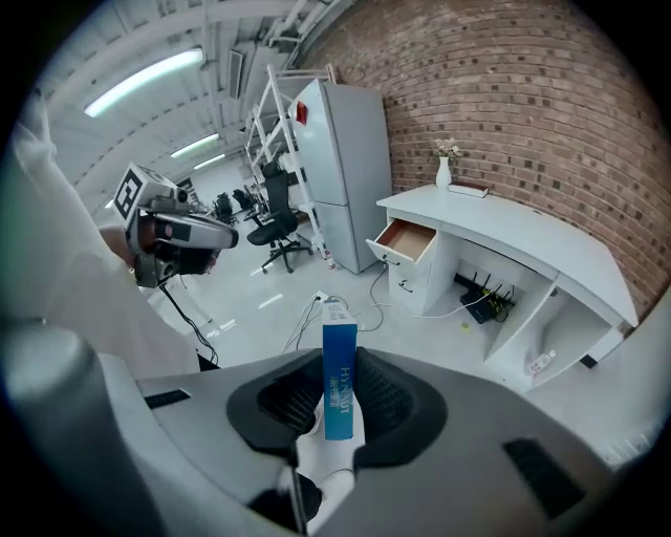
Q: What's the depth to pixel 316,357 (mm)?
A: approximately 95 mm
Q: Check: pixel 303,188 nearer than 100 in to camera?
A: yep
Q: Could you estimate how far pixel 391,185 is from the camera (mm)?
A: approximately 1304 mm
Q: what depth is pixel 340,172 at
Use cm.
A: approximately 100.1 cm
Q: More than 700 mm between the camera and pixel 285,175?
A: yep
